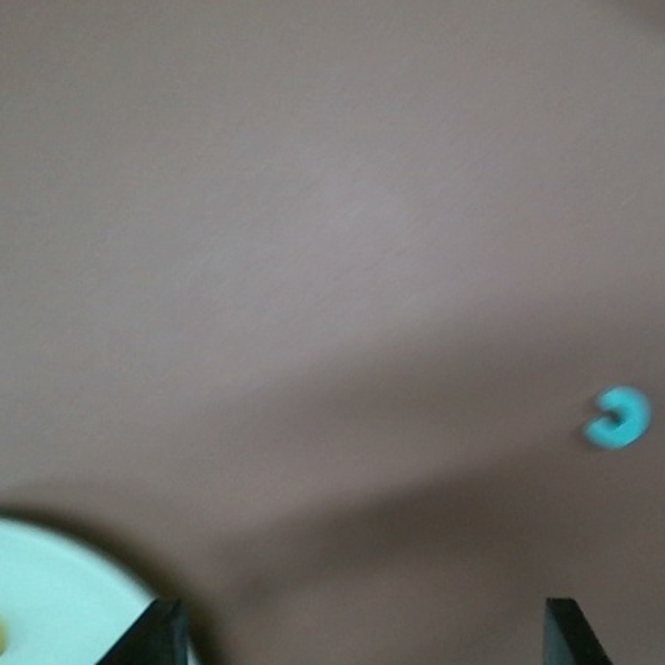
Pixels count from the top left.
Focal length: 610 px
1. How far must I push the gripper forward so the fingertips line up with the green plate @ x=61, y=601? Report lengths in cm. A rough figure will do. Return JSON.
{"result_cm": 10}
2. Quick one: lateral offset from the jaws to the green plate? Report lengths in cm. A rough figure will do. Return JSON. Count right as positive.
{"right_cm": -14}
